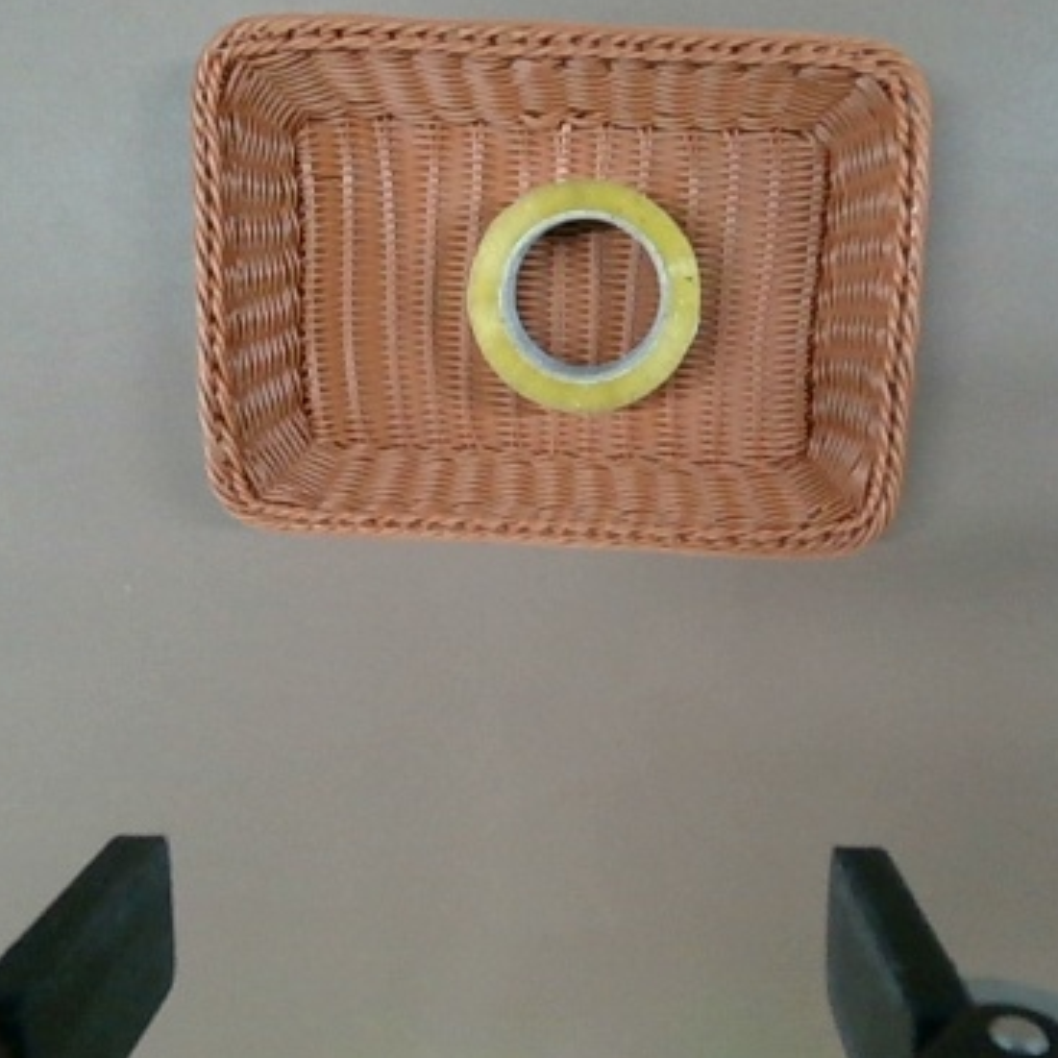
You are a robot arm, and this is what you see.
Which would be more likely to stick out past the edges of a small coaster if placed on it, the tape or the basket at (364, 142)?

The basket.

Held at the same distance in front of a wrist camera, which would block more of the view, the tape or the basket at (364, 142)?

The basket.

